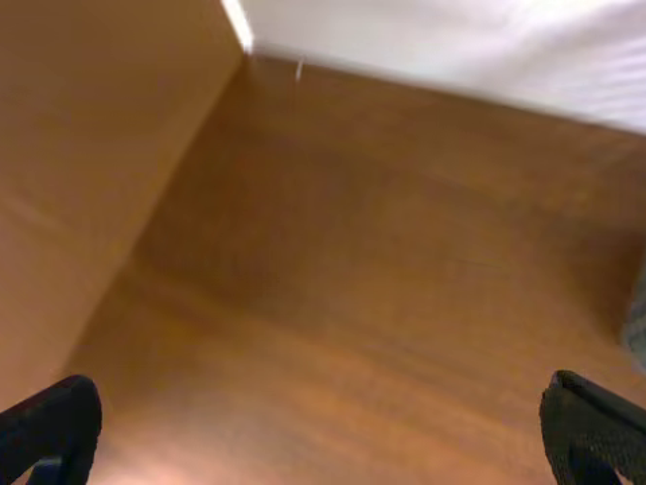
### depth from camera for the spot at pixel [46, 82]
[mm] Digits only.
482

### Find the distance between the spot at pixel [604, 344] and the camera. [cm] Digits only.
49

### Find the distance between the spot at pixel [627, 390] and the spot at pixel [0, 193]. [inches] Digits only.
28

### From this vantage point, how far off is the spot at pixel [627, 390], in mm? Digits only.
471

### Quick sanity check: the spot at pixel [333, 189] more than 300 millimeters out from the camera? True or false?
True

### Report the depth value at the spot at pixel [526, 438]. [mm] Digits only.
473

